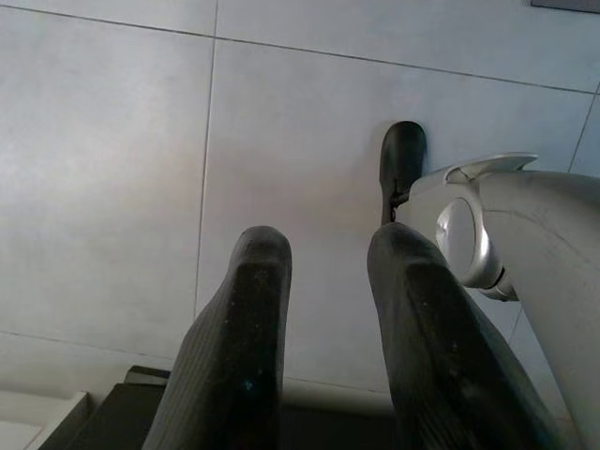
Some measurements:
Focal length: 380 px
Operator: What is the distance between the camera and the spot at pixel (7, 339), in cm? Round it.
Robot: 73cm
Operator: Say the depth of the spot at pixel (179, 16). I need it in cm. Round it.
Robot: 55cm
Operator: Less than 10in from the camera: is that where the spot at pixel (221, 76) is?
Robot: no
